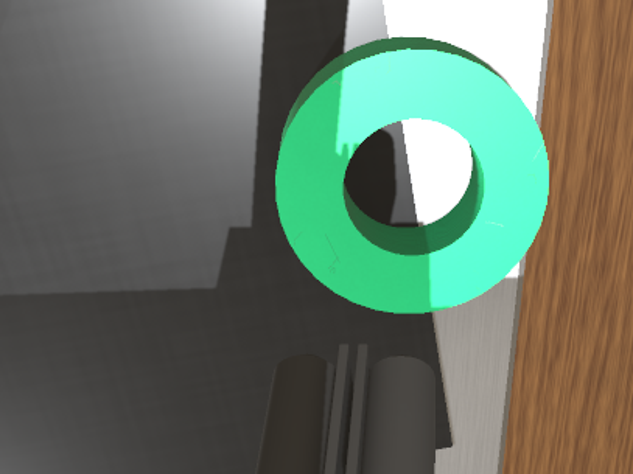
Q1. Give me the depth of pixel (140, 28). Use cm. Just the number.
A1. 21.2

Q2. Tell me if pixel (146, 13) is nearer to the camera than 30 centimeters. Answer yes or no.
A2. Yes

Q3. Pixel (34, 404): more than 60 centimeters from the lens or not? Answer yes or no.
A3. No

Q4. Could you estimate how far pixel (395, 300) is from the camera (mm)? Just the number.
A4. 213

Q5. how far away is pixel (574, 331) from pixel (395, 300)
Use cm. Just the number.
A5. 86.8

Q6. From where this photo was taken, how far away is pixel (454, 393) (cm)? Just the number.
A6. 24.4

